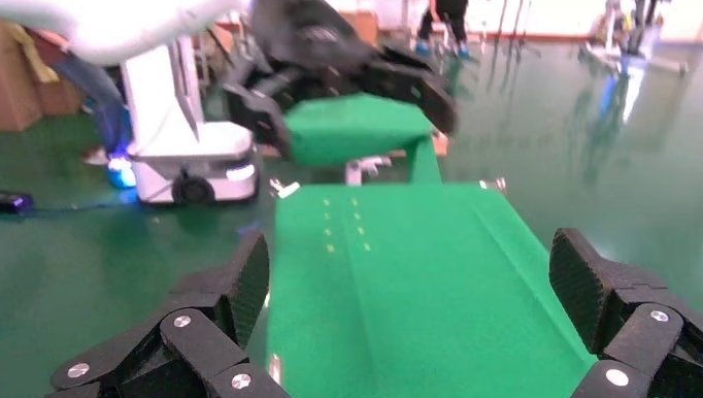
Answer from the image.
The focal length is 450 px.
lens-to-spot at (42, 365) distance = 1.20 metres
the spot at (213, 186) distance from lens = 1.88 metres
dist the spot at (166, 168) to the spot at (345, 306) = 1.33 metres
est. distance the spot at (158, 206) to the spot at (42, 365) = 0.79 metres
more remote of the spot at (166, 168) and the spot at (58, 135) = the spot at (58, 135)
closer to viewer the spot at (154, 148) vs the spot at (345, 306) = the spot at (345, 306)
sensor-to-spot at (158, 206) distance = 1.88 metres
